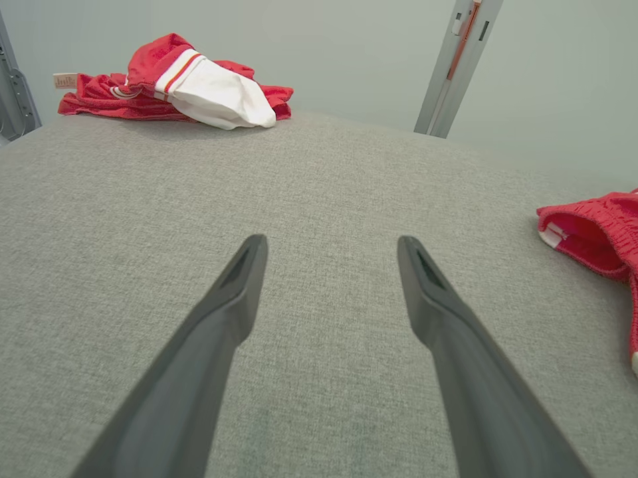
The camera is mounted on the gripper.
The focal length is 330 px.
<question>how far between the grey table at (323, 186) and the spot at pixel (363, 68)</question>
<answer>It comes to 51.3 cm.</answer>
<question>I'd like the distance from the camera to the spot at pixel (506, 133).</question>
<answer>The depth is 71.4 cm.</answer>
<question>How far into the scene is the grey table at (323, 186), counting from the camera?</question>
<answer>I'd say 28.5 cm.</answer>
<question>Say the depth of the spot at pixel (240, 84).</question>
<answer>Close to 33.4 cm.</answer>
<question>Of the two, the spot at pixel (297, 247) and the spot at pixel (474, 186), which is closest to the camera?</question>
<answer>The spot at pixel (297, 247) is closest.</answer>
